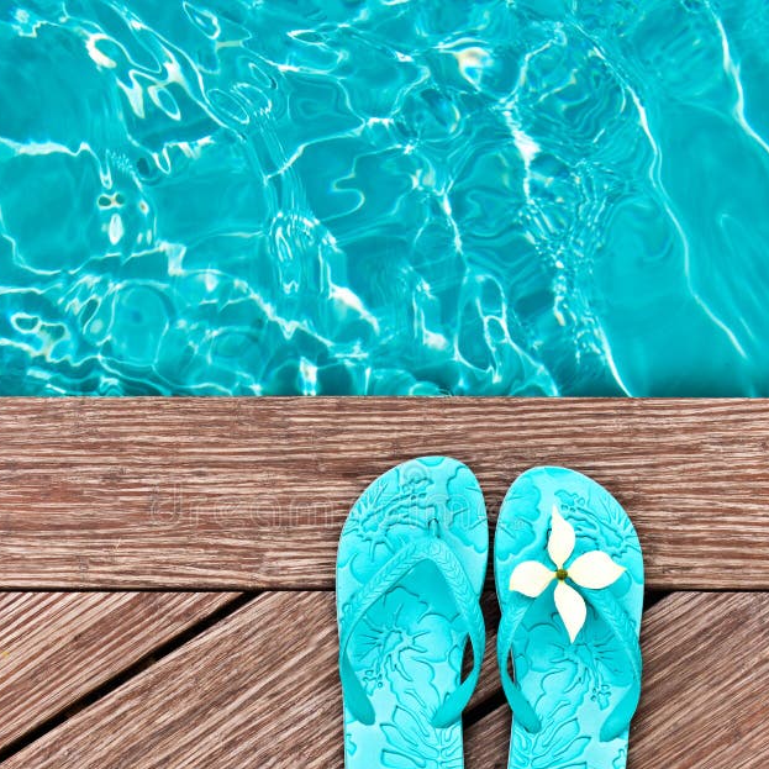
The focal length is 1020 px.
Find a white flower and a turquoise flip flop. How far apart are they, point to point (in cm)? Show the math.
White flower: at (574, 573), depth ≈ 69.1 cm
Turquoise flip flop: at (565, 652), depth ≈ 71.9 cm
Offset in the image plane ≈ 5.8 cm
Depth offset = 71.9 - 69.1 = 2.8 cm
Total distance = sqrt(offset in the image plane^2 + depth offset^2) = sqrt(5.8^2 + 2.8^2) = 6.4 cm
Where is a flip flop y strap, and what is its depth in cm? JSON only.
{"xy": [382, 588], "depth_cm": 69.5}
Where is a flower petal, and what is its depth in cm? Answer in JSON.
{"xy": [594, 570], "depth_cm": 68.7}
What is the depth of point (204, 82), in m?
0.807
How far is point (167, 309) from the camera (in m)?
0.798
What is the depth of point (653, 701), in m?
0.717
